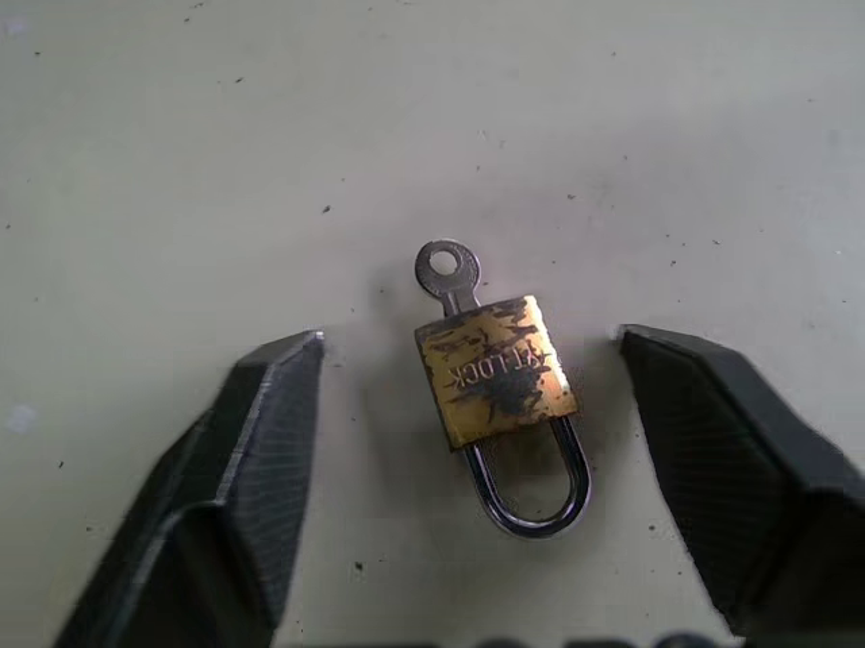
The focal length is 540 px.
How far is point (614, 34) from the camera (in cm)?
12.8
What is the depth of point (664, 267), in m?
0.111
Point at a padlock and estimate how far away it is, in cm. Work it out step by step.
Position in the image: (496, 377)
Edges: (449, 241), (552, 534)
Apparent span = √((552 − 449)² + (534 − 241)²) = 311 px
Real span ≈ 5.7 cm
Depth = focal length × real span / apparent span = 540 × 5.7 / 311 = 9.9 cm
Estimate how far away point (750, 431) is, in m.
0.065
